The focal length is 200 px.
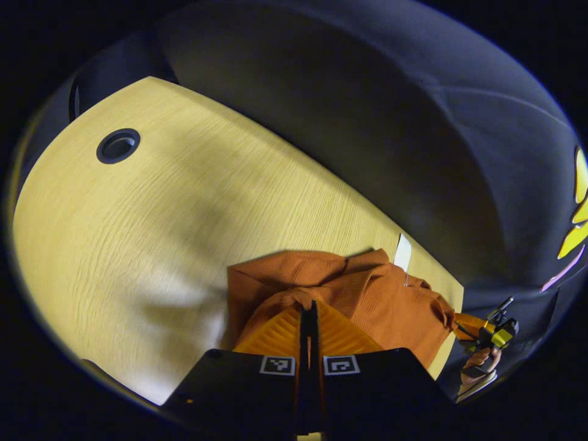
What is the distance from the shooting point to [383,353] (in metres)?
0.059

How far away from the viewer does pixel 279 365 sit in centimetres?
5.6

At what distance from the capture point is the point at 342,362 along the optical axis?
0.058 m

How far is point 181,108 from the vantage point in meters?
0.160

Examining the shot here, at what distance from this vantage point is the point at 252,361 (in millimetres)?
58

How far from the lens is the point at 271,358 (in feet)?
0.198

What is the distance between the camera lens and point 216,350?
6.2cm

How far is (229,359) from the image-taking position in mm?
57
